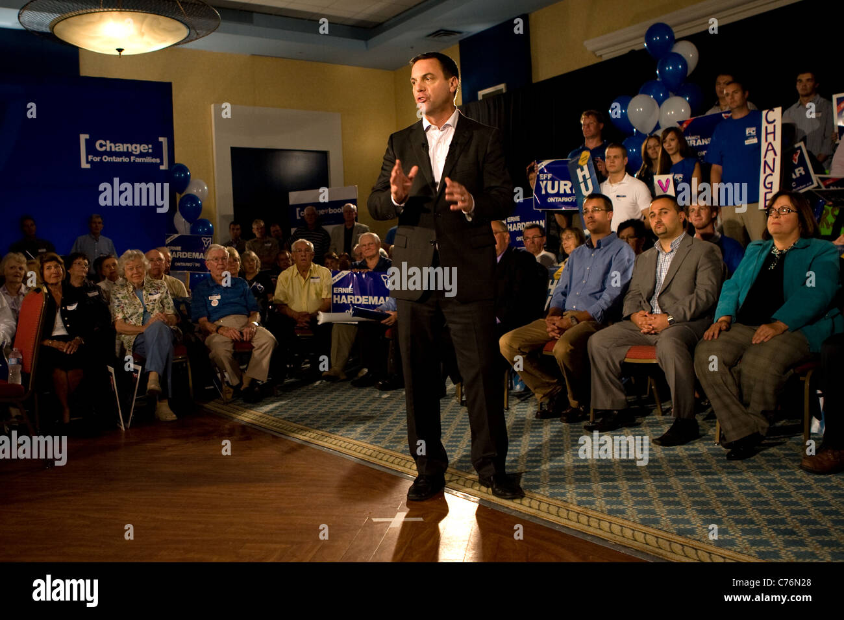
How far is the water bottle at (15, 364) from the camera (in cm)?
434.4
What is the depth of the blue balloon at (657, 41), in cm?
674.2
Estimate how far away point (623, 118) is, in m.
6.922
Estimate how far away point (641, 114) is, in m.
6.363
